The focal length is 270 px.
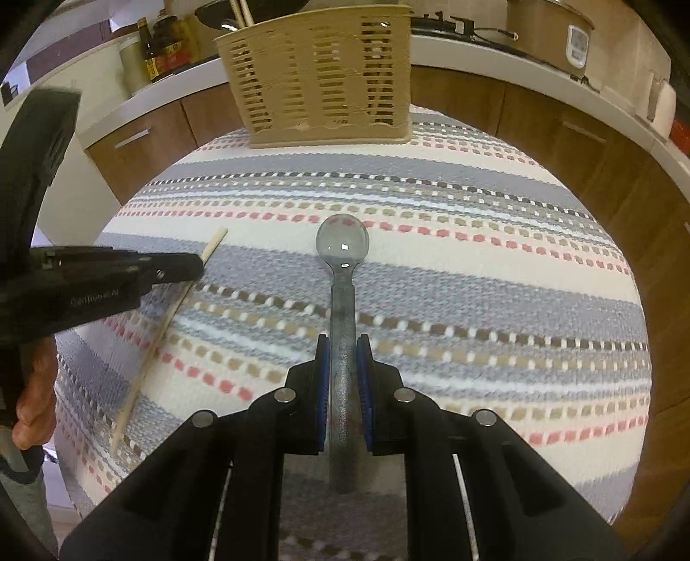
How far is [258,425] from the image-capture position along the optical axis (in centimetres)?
6.3

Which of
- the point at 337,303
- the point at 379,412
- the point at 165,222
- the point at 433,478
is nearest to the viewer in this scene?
the point at 433,478

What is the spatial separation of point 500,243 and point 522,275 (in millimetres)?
27

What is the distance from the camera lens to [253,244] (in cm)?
18.1

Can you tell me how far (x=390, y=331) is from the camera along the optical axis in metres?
0.135

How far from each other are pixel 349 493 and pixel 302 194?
0.668 feet

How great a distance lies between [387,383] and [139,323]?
183mm

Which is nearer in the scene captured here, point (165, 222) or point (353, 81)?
point (353, 81)

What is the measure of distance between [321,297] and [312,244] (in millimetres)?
41

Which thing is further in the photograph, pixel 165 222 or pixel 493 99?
pixel 493 99

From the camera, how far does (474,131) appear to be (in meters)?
0.245

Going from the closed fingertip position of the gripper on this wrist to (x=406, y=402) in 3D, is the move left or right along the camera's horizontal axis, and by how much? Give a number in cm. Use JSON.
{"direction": "right", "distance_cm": 1.8}

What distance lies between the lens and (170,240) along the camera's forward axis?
200mm

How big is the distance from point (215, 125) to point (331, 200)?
0.404m

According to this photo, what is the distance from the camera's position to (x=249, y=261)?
172mm

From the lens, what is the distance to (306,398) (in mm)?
81

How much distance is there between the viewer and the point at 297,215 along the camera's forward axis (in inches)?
7.53

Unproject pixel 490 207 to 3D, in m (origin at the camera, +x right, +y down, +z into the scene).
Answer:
(0.113, -0.056, 0.176)

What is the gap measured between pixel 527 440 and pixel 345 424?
0.310ft

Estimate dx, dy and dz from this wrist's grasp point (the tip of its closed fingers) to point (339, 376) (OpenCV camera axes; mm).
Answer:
(-3, 9, -8)

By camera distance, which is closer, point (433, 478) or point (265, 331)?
point (433, 478)

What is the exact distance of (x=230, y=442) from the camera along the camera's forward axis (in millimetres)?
64

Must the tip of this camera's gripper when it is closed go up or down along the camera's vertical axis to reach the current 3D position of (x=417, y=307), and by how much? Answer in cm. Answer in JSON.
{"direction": "up", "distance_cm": 2.2}

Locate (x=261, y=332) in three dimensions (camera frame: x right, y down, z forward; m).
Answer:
(-0.046, 0.029, 0.142)

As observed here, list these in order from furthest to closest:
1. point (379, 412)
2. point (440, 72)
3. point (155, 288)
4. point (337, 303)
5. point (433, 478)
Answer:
1. point (440, 72)
2. point (155, 288)
3. point (337, 303)
4. point (379, 412)
5. point (433, 478)

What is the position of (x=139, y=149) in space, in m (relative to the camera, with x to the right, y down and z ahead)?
(-0.484, -0.310, 0.433)

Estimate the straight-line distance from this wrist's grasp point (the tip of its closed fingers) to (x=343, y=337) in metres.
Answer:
0.008
